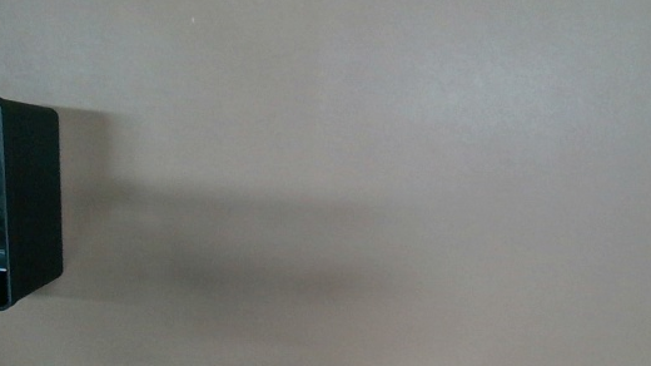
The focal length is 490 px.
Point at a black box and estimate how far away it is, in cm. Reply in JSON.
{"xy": [28, 241], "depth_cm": 57.1}
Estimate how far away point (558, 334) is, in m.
0.663
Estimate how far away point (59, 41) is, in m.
0.597
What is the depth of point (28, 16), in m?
0.592
